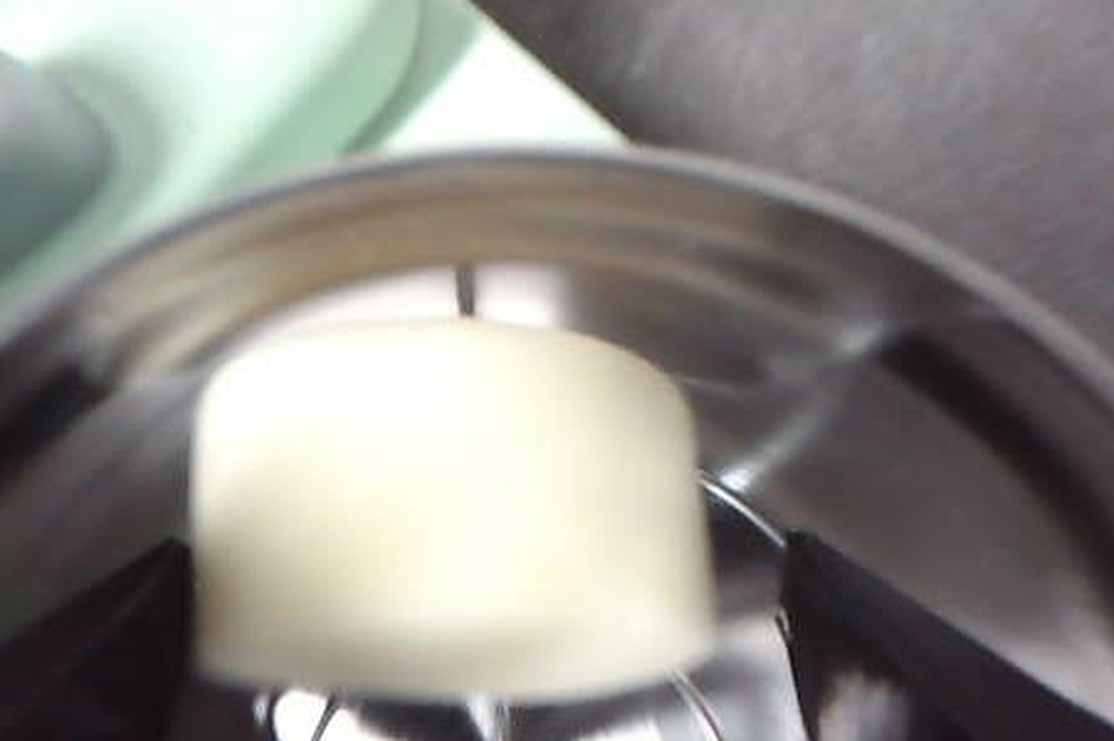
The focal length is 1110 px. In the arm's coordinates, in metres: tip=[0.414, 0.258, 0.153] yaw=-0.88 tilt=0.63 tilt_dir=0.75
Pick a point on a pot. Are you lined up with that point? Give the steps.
Pot: at (665, 201)
Spot straight below the gripper: (495, 574)
Gap right in the picture ≈ 0.017 m
Gap up in the picture ≈ 0.036 m
Picture right, in the arm's axes = (cos(yaw), sin(yaw)) = (cos(-0.88), sin(-0.88)) = (0.637, -0.771)
Picture up, in the arm's axes = (-sin(yaw), cos(yaw)) = (0.771, 0.637)
Move = gap right × picture right + gap up × picture up = 0.017 × (0.637, -0.771) + 0.036 × (0.771, 0.637) = (0.039, 0.010) m
Goal = tip + move = (0.414, 0.258) + (0.039, 0.010) = (0.453, 0.268) m
Distance to move = √(0.039² + 0.010²) = 0.040 m
Lined up (within 0.02 m)? 0.040 ≥ 0.02, so no
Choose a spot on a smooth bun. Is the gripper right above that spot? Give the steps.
Smooth bun: at (445, 497)
Spot straight below the gripper: (495, 574)
Gap right in the picture ≈ -0.005 m
Gap up in the picture ≈ 0.007 m
Picture right, in the arm's axes = (cos(yaw), sin(yaw)) = (cos(-0.88), sin(-0.88)) = (0.637, -0.771)
Picture up, in the arm's axes = (-sin(yaw), cos(yaw)) = (0.771, 0.637)
Move = gap right × picture right + gap up × picture up = -0.005 × (0.637, -0.771) + 0.007 × (0.771, 0.637) = (0.002, 0.008) m
Goal = tip + move = (0.414, 0.258) + (0.002, 0.008) = (0.416, 0.266) m
Distance to move = √(0.002² + 0.008²) = 0.008 m
Lined up (within 0.02 m)? 0.008 < 0.02, so yes
